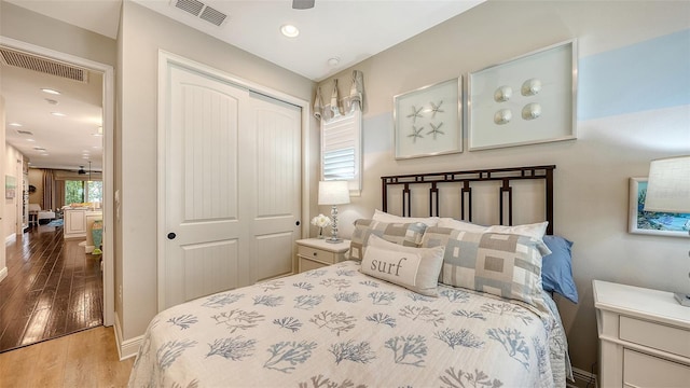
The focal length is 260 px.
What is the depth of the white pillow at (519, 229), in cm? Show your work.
Edge pixels: (486, 231), (547, 226)
Actual size: about 36.3 cm
Apparent size = sqrt((547 - 486)^2 + (231 - 226)^2) = 61 px
Depth = focal length * actual size / apparent size = 260 * 36.3 / 61 = 154.7 cm
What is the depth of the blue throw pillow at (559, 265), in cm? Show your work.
Edge pixels: (554, 235), (561, 295)
Actual size: about 34.2 cm
Apparent size = sqrt((561 - 554)^2 + (295 - 235)^2) = 60 px
Depth = focal length * actual size / apparent size = 260 * 34.2 / 60 = 148.2 cm
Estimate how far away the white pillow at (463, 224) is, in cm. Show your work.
Edge pixels: (437, 221), (487, 229)
Actual size: about 35.1 cm
Apparent size = sqrt((487 - 437)^2 + (229 - 221)^2) = 51 px
Depth = focal length * actual size / apparent size = 260 * 35.1 / 51 = 178.9 cm
